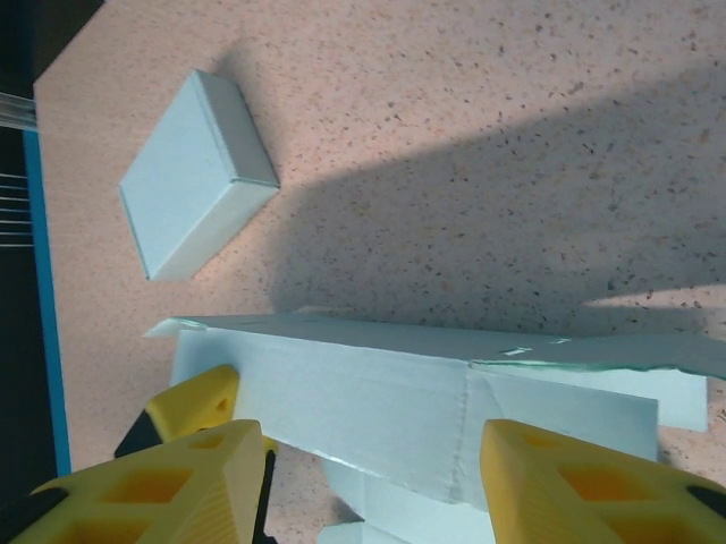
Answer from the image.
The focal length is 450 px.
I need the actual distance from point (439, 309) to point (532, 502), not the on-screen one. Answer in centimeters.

20.0 cm

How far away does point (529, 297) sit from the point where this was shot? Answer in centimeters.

23.2 cm

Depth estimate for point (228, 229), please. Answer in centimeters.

36.3 cm

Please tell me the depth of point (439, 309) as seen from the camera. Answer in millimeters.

264 mm

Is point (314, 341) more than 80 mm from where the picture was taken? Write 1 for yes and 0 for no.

1

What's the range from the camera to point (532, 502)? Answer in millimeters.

66 mm

